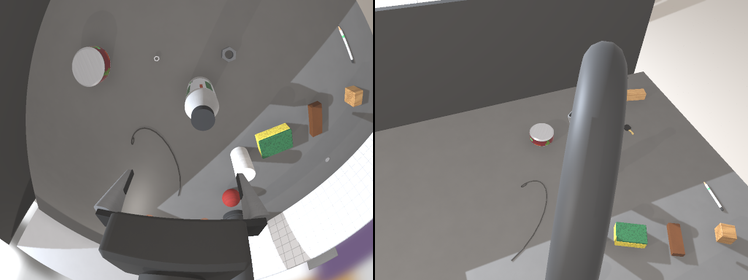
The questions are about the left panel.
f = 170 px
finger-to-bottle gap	4.0 in.
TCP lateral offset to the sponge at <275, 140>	Right 7.6 in.
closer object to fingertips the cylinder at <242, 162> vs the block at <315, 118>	The cylinder.
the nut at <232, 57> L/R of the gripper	Right.
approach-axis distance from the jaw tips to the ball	6.7 in.
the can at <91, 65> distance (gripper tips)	11.0 in.
